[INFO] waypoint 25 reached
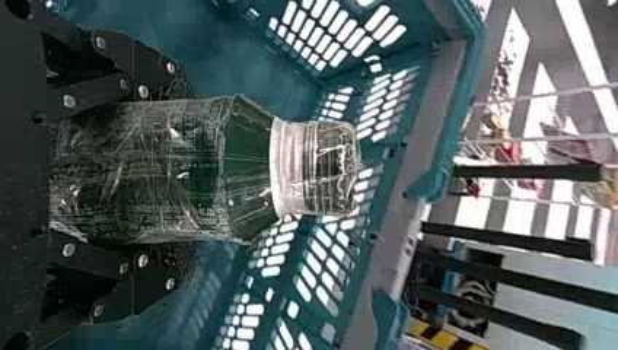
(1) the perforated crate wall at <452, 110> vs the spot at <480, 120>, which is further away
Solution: The spot at <480, 120>.
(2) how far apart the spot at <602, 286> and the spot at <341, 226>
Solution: 5.9 ft.
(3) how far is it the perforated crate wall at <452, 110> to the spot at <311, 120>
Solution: 0.8 ft.
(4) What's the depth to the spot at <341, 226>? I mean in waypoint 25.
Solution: 1.0 ft.
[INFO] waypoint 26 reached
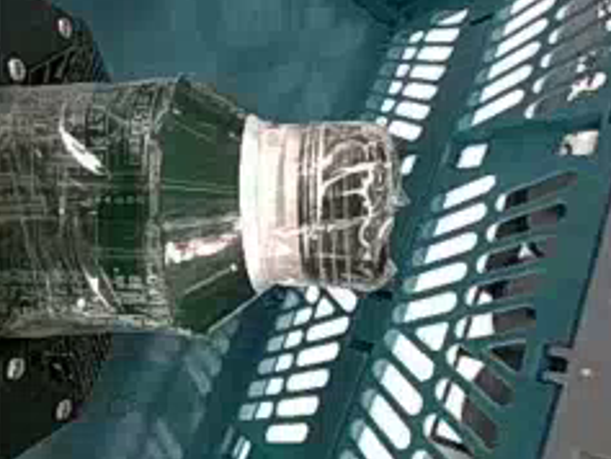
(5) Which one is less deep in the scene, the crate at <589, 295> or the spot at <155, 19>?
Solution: The crate at <589, 295>.
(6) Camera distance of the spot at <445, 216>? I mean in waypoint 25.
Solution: 6.9 ft.
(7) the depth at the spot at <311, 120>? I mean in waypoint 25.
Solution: 1.5 ft.
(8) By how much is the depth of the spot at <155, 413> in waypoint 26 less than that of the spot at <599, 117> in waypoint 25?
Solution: 13.6 ft.
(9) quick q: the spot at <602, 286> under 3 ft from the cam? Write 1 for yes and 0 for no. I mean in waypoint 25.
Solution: 0
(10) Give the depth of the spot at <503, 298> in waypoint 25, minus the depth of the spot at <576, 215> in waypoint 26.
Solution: 5.0 ft.
